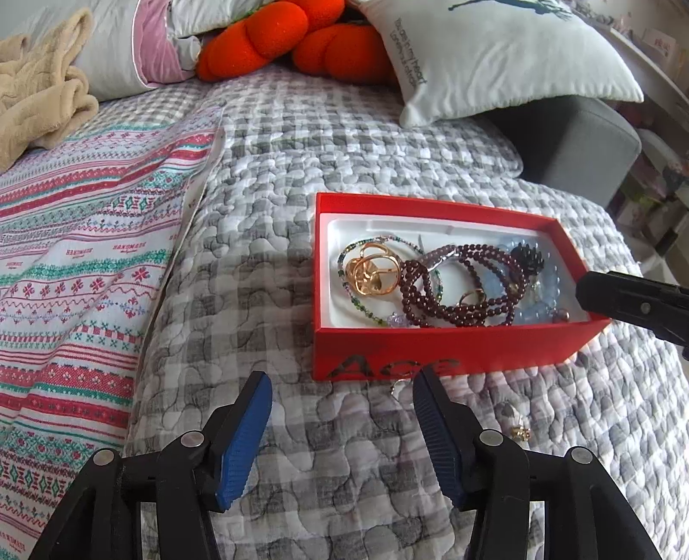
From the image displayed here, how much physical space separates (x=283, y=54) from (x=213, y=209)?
49.3 centimetres

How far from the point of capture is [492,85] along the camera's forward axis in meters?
0.33

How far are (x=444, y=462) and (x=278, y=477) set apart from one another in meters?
0.10

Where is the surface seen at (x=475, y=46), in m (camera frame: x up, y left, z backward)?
(0.327, -0.174, -0.307)

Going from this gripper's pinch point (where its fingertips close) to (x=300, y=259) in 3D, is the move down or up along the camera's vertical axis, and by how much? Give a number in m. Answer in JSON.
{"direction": "up", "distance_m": 0.056}

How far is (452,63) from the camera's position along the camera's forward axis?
0.33 meters

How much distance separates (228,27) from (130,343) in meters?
0.64

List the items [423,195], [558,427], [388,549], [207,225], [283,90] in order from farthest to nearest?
1. [283,90]
2. [423,195]
3. [207,225]
4. [558,427]
5. [388,549]

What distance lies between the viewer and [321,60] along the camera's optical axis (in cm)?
49.2

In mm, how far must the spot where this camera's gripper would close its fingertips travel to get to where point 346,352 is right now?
14

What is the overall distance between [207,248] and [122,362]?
0.12 metres

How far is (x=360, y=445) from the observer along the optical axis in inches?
5.99

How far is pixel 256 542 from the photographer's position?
0.11m

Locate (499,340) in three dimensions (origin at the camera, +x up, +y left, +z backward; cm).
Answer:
(-2.6, -7.7, -14.6)

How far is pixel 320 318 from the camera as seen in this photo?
132 millimetres

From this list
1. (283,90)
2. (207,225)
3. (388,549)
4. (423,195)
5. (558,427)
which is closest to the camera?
(388,549)

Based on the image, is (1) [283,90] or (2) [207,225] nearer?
(2) [207,225]

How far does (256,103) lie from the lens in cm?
42.3

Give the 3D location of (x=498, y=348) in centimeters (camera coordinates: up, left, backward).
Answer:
(-3.1, -8.1, -15.3)

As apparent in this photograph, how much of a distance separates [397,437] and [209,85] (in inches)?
30.86

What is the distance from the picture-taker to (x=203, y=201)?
0.28 metres

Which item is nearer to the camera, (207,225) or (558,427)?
(558,427)

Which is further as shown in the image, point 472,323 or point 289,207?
point 289,207

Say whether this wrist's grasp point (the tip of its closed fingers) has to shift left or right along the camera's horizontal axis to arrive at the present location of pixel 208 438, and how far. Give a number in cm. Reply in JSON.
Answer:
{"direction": "left", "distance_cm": 3.7}

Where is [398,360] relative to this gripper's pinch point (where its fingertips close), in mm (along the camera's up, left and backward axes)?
(0, -27, -24)

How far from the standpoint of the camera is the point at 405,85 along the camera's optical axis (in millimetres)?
386

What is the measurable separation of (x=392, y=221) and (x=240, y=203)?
0.457 feet
